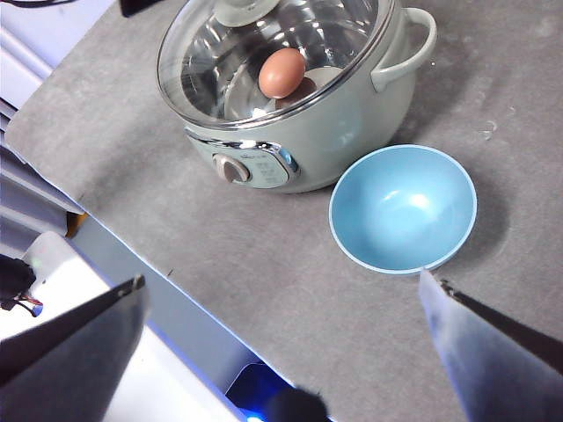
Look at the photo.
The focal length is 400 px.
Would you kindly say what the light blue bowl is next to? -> An electric cooking pot
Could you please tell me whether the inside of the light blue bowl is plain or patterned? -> Plain light blue
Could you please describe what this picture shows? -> A robot gripper's view of a grey surface holding a pale electric cooking pot with a glass lid and a brown egg, beside an empty light blue bowl.
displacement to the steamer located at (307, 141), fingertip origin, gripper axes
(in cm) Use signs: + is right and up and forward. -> 1.7, 0.3, 22.9
